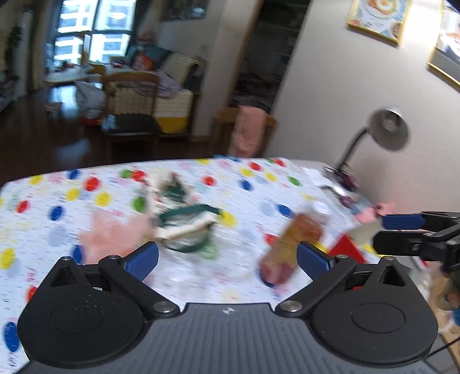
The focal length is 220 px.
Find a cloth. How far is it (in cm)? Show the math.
Pixel: (249, 126)
Edges: (233, 129), (263, 135)
Span in pixels = sqrt((263 - 233)**2 + (135 - 129)**2) = 31 px
Real span ~ 17.1 cm
Depth = focal length * real span / span in pixels = 220 * 17.1 / 31 = 121.4 cm
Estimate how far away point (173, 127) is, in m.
1.831
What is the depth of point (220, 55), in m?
1.704
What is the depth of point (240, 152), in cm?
116.5
